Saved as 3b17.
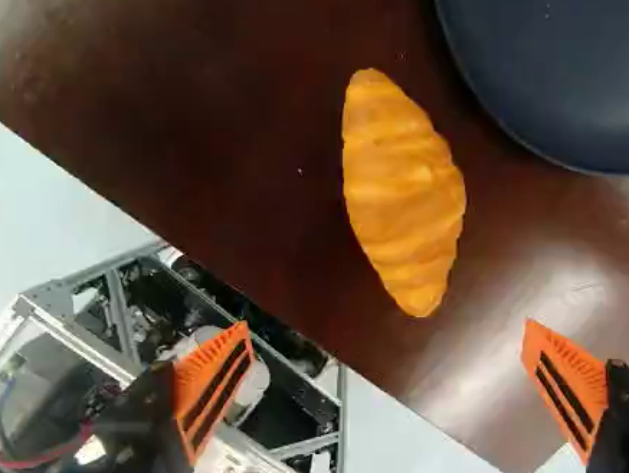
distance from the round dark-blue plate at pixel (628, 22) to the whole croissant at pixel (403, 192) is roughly 18.1cm
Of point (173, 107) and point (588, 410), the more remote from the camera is point (173, 107).
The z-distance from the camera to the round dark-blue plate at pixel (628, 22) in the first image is 18.1cm.
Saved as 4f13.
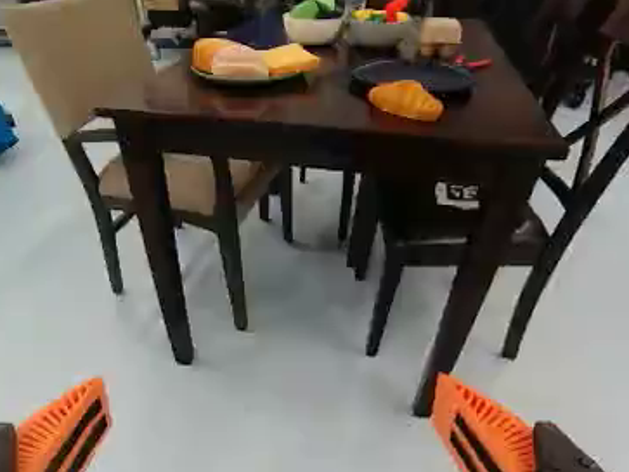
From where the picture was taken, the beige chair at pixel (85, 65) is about 102.4cm away.
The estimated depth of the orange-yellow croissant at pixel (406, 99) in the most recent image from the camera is 70.7cm.
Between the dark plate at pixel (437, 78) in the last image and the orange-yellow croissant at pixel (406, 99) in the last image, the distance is 20.2cm.
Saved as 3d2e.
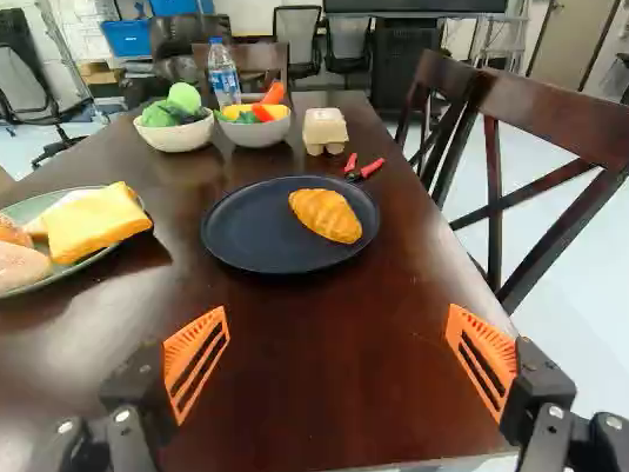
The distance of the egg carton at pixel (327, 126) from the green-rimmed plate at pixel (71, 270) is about 49.3cm.
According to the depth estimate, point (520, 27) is 348.8cm from the camera.
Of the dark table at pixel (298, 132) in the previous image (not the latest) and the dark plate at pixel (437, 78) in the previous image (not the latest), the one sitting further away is the dark plate.
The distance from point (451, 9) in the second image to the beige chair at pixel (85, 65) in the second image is 358.6cm.
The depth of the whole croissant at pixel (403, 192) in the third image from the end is 17.5cm.
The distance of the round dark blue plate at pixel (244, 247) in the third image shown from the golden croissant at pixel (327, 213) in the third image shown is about 12.3cm.
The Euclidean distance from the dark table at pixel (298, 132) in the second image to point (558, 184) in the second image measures 65.4cm.
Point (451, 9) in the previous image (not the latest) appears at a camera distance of 386.8cm.
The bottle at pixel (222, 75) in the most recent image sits 64.0cm from the camera.
